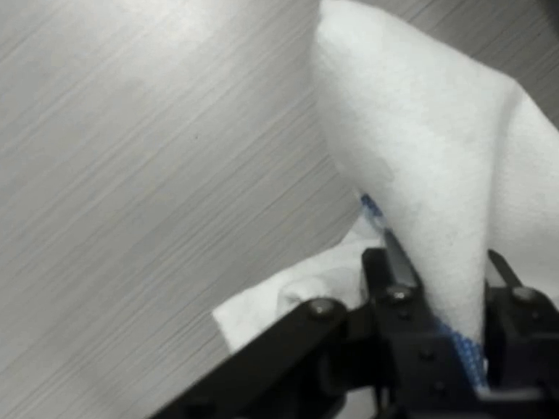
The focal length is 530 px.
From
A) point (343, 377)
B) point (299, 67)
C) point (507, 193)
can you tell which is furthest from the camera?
point (299, 67)

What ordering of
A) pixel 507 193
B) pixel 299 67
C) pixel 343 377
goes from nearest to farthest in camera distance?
pixel 343 377 → pixel 507 193 → pixel 299 67

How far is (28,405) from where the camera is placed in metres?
0.258

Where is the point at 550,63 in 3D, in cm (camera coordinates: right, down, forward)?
(12.6, -6.8, 23.8)

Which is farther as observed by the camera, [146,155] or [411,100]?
[146,155]

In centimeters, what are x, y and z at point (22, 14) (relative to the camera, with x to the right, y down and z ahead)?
(-11.4, -8.8, 25.1)

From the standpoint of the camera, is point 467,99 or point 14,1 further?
point 14,1

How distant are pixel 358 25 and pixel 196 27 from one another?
0.133 metres

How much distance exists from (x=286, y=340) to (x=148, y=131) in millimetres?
166

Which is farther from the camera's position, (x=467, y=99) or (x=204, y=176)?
(x=204, y=176)

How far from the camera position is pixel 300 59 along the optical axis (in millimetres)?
245

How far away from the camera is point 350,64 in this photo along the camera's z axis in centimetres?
13.1

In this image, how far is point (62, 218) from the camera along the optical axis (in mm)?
254

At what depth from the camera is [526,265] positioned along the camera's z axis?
0.492 feet

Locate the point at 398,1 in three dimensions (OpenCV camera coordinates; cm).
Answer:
(5.5, -9.6, 24.2)

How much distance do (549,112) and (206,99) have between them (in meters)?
0.160

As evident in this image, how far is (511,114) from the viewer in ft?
0.460

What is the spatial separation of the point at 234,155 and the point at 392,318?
0.485ft

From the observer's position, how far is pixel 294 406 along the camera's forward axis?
107mm

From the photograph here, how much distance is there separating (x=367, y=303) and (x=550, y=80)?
171mm

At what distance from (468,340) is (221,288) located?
145 millimetres

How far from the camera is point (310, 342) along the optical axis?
10.7 centimetres

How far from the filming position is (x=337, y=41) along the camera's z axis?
5.20 inches
